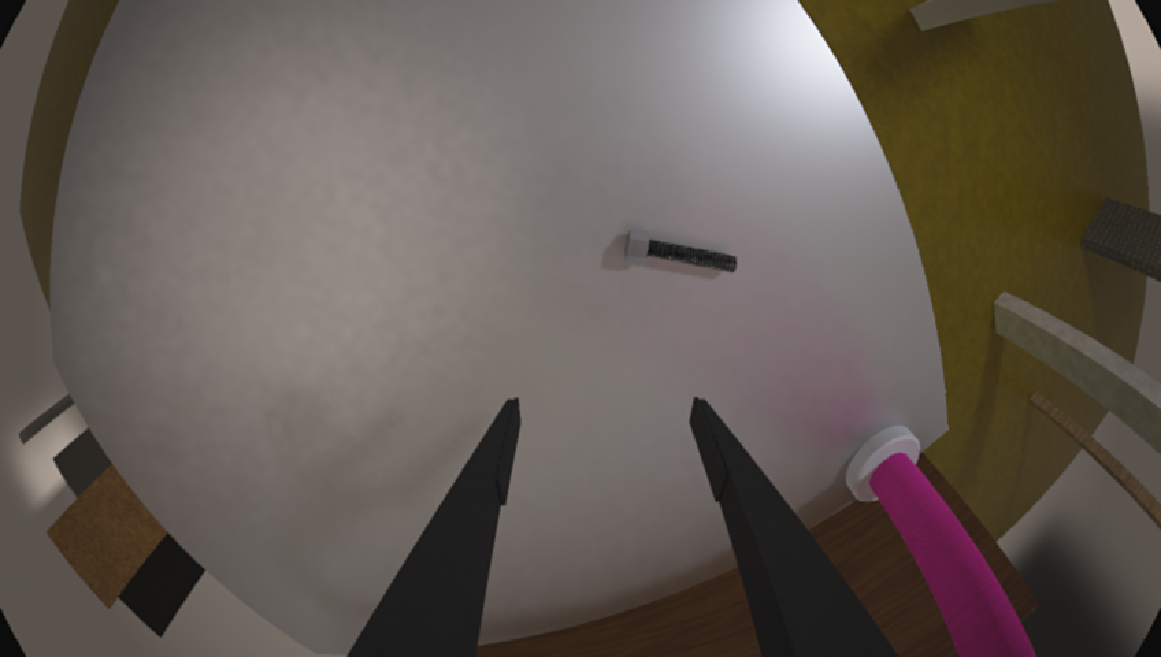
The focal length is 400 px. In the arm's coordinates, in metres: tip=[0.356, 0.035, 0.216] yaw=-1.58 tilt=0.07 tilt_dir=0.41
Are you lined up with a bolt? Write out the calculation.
Bolt: pixel (675, 252)
Spot straight below the gripper: (600, 297)
Error right in the image ≈ 0.047 m
Error up in the image ≈ 0.034 m
Image right, in the arm's axes = (cos(yaw), sin(yaw)) = (cos(-1.58), sin(-1.58)) = (-0.009, -1.000)
Image up, in the arm's axes = (-sin(yaw), cos(yaw)) = (1.000, -0.009)
Move = error right × image right + error up × image up = 0.047 × (-0.009, -1.000) + 0.034 × (1.000, -0.009) = (0.034, -0.047) m
New position = tip + move = (0.356, 0.035) + (0.034, -0.047) = (0.390, -0.012) m
Distance to move = √(0.034² + (-0.047)²) = 0.058 m
Lined up (within 0.02 m)? 0.058 ≥ 0.02, so no
